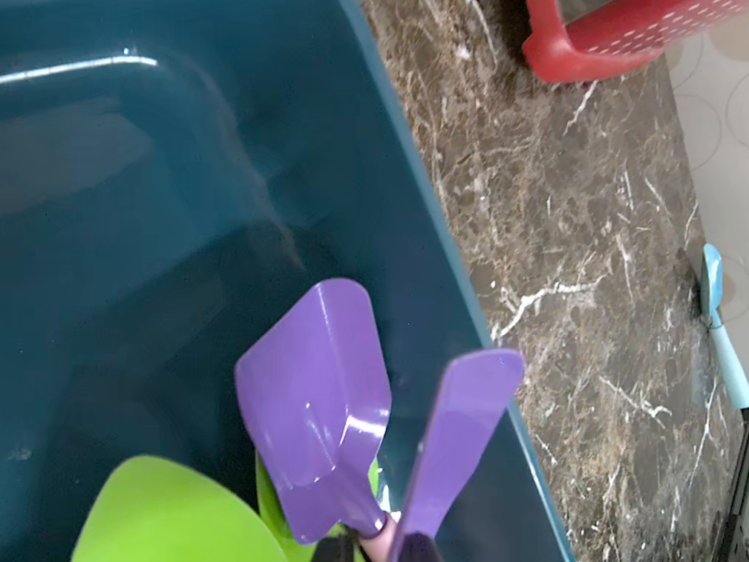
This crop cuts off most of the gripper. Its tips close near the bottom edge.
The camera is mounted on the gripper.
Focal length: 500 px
In the pointing direction, the distance still to close between the jaws and the purple shovel located at column 312, row 379 is 3.3 inches.
The side-to-side move that centers the gripper on the purple shovel located at column 312, row 379 is 0.9 inches to the left.
